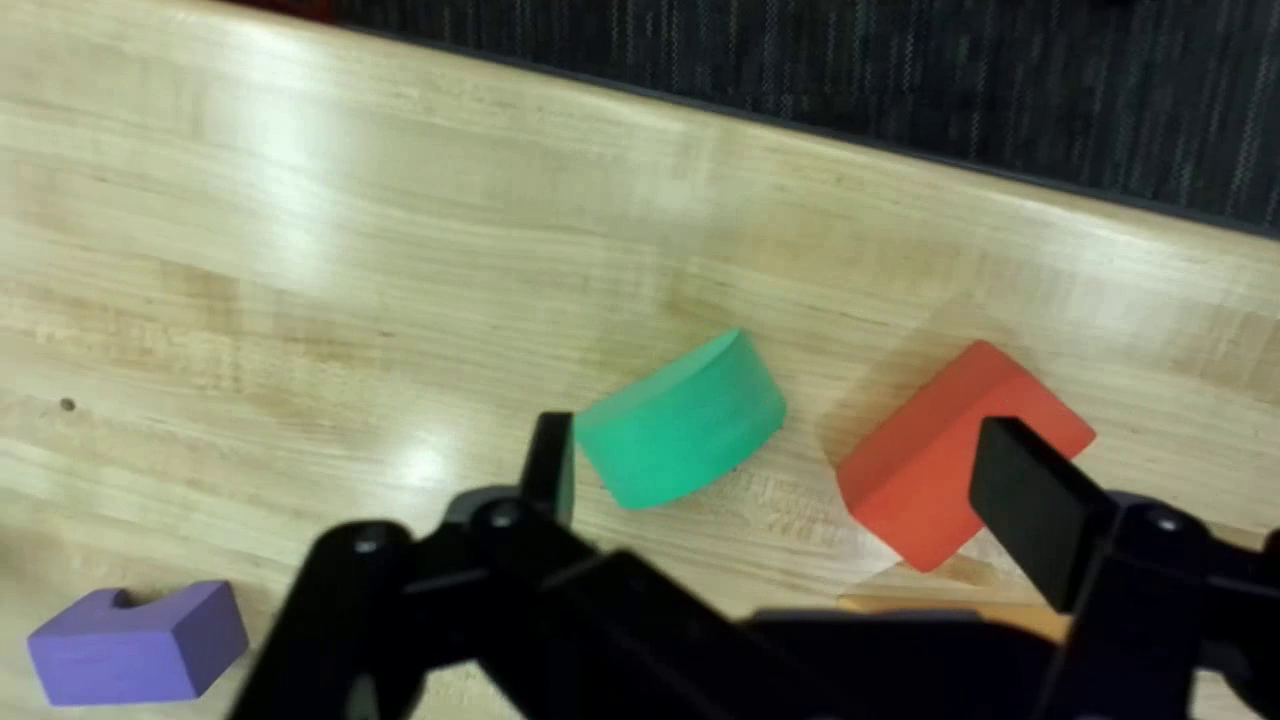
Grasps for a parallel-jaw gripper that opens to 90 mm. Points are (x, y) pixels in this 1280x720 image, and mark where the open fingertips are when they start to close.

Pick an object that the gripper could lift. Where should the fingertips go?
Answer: [[664, 307], [718, 505]]

